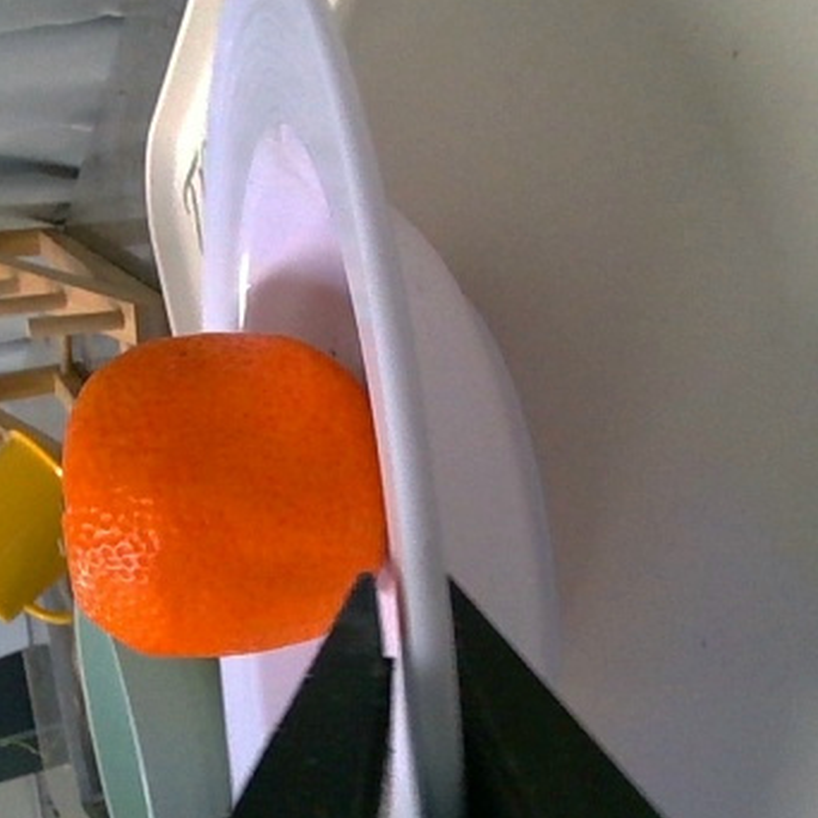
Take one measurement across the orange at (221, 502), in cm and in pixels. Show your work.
Real span: about 5.3 cm
Opposite edges: (203, 336), (238, 652)
Span in the image = sqrt((238 - 203)^2 + (652 - 336)^2) = 318 px
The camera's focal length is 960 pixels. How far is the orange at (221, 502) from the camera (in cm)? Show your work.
Depth = focal length * real span / span in the image = 960 * 5.3 / 318 = 16.0 cm
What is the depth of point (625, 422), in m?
0.144
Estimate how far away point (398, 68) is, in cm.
19.3
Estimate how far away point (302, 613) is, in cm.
15.3
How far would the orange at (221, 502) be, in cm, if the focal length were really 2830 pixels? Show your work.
Depth = focal length * real span / span in the image = 2830 * 5.3 / 318 = 47.2 cm
